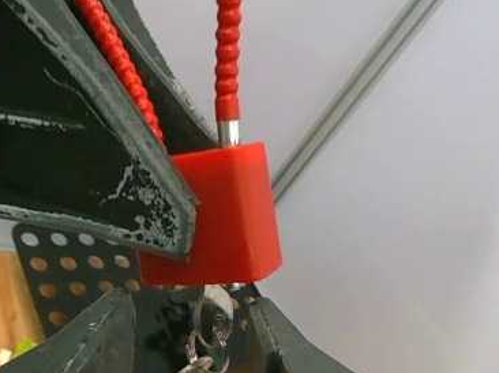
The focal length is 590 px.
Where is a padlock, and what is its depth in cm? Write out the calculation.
Location: (235, 255)
Edges: (202, 151), (211, 283)
Apparent size = √((211 − 202)² + (283 − 151)²) = 132 px
Real size ≈ 3.0 cm
Depth = focal length × real size / apparent size = 590 × 3.0 / 132 = 13.4 cm
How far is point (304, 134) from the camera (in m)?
0.99
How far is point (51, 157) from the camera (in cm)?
13.9
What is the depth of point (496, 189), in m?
0.77
